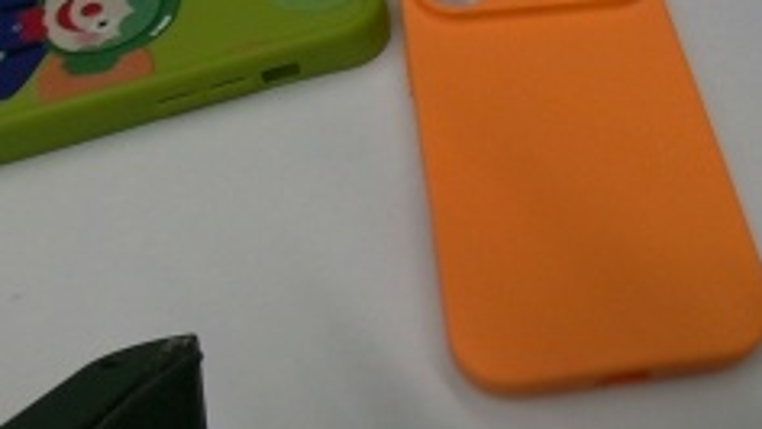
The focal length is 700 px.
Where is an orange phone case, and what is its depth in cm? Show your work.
Location: (576, 162)
Opposite edges: (424, 165), (708, 123)
Span in pixels = sqrt((708 - 424)**2 + (165 - 123)**2) = 287 px
Real span ~ 7.3 cm
Distance from the camera = focal length * real span / span in pixels = 700 * 7.3 / 287 = 17.8 cm
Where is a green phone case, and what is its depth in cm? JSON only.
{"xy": [69, 30], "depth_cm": 19.1}
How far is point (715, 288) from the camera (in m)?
0.161
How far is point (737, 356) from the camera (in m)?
0.156
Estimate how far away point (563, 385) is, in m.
0.154
